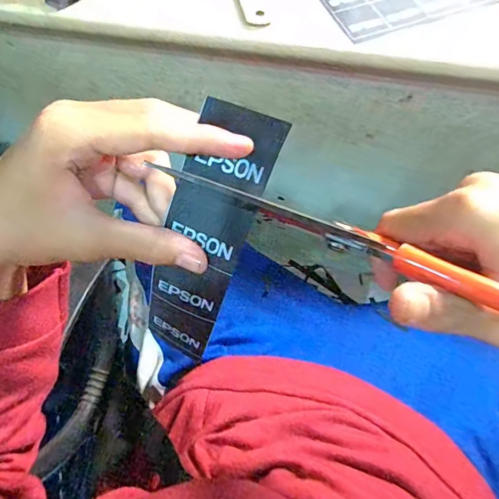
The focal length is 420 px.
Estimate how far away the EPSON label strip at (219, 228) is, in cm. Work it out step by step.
Edge pixels: (251, 109), (161, 339)
Physical span ~ 12.7 cm
Span in pixels = sqrt((251 - 161)**2 + (339 - 109)**2) = 247 px
Depth = focal length * physical span / span in pixels = 420 * 12.7 / 247 = 21.6 cm
